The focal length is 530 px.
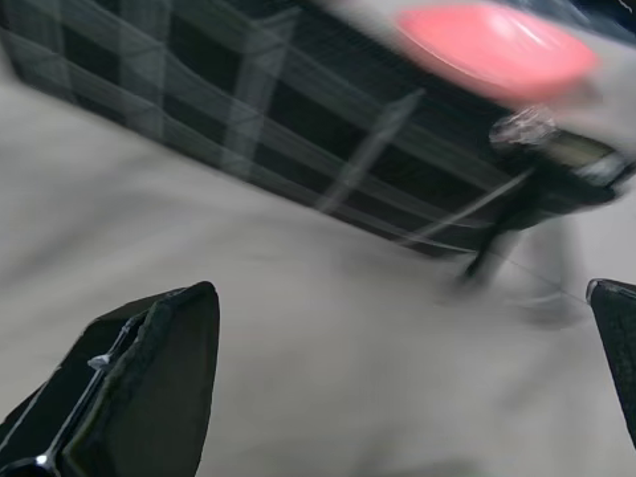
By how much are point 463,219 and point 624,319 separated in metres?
0.118

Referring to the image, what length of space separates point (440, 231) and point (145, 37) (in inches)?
5.21

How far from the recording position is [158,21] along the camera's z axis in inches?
6.56

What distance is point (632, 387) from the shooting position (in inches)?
3.34

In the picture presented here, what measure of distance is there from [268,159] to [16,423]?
0.155m

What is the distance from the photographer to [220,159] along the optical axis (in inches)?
8.54

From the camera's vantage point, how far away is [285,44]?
159 millimetres

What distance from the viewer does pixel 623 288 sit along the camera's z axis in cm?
9.0

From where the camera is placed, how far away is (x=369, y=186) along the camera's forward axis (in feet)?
0.659

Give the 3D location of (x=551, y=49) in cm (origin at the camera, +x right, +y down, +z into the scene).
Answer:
(19.8, -16.0, 43.2)

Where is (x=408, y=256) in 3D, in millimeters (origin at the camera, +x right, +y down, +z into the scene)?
(44, 9, 250)

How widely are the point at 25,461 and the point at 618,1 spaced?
3.607ft

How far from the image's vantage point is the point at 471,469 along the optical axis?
0.173 meters

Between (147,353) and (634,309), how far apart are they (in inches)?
3.03

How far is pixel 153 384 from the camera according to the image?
2.74 inches

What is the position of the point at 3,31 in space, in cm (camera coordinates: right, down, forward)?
(-11.5, -7.6, 19.4)

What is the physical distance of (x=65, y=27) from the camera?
0.599 feet

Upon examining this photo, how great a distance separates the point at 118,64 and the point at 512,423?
19.1 cm
